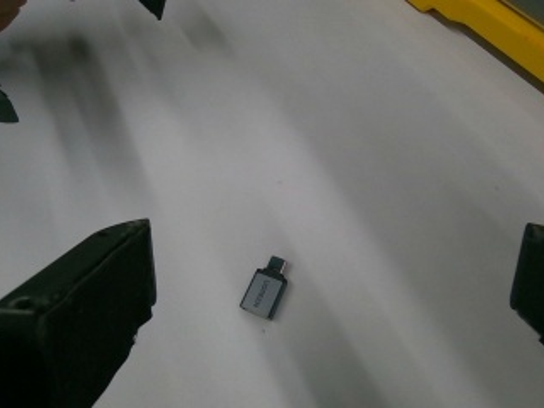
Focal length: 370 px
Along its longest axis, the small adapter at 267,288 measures 1 in.
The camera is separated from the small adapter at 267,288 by 6 in.
